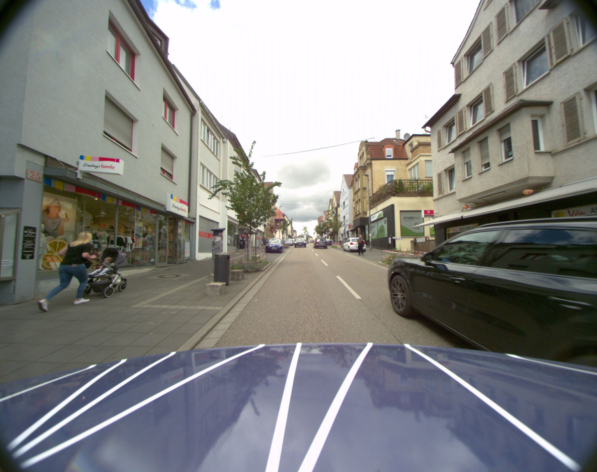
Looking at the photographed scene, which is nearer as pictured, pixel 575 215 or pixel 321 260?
pixel 575 215

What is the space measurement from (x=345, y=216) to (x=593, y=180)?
3832 centimetres

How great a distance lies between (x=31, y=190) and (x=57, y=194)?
59cm

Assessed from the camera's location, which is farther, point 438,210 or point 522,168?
point 438,210

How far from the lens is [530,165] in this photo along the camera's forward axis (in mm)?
7537

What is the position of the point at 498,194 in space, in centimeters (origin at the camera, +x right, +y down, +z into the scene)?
(833, -184, 878)

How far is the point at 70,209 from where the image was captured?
690 cm

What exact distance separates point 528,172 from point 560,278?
8920mm

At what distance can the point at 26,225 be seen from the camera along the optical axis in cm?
475

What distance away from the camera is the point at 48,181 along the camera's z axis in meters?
5.01

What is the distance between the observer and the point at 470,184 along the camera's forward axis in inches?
401

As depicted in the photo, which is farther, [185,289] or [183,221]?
[183,221]

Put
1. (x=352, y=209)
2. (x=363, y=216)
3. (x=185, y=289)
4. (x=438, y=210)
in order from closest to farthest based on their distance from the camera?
(x=185, y=289) < (x=438, y=210) < (x=363, y=216) < (x=352, y=209)

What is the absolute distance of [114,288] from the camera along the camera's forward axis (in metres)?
5.41

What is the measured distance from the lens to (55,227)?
6.44 meters

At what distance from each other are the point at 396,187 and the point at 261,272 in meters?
16.9

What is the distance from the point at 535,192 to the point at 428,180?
13.8m

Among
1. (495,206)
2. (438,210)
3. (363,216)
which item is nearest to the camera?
(495,206)

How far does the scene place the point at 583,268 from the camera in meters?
1.53

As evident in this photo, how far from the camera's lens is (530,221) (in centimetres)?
830

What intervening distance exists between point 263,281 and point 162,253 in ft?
18.3

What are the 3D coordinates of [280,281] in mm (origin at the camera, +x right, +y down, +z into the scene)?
(-743, 1656, 8094)

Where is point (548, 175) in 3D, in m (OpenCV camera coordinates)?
(8.93, -2.23, 7.53)
